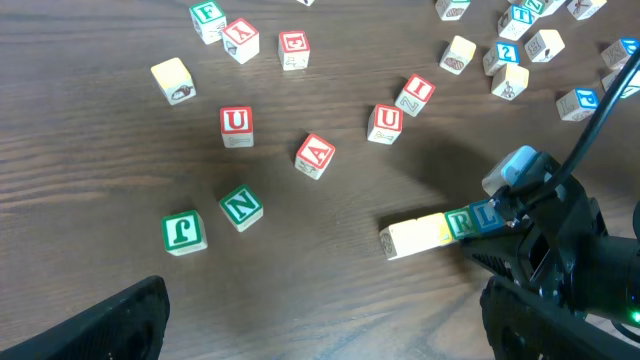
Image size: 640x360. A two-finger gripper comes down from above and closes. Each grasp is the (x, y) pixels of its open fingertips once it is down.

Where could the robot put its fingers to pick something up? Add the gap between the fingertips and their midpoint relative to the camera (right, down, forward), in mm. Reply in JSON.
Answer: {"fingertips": [[157, 242], [217, 230]], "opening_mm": 52, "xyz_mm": [-121, 50, 292]}

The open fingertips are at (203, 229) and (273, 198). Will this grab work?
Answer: No

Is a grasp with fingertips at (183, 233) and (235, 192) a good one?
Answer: No

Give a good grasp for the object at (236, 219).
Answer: [[219, 230], [263, 195]]

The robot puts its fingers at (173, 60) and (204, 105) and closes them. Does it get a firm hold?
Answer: Yes

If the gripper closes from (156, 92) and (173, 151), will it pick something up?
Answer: No

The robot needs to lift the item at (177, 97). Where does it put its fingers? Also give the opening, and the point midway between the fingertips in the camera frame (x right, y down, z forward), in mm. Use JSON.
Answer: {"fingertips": [[151, 97], [199, 78]], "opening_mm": 52, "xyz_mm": [-155, -99, 344]}

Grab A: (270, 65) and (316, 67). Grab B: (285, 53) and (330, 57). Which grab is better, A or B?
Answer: A

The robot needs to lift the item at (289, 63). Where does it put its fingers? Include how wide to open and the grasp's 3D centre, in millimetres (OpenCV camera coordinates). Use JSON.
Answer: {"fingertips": [[269, 56], [314, 57]], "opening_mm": 54, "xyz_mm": [-36, -146, 382]}

